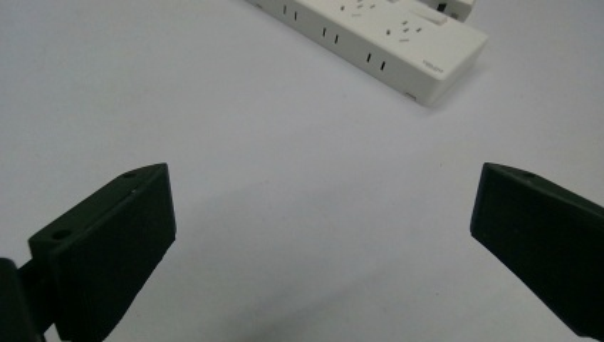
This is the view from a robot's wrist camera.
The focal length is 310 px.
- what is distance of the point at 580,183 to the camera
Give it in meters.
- Around 0.192 m.
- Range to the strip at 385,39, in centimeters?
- Estimated at 22.4 cm.
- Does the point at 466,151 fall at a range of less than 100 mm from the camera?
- No
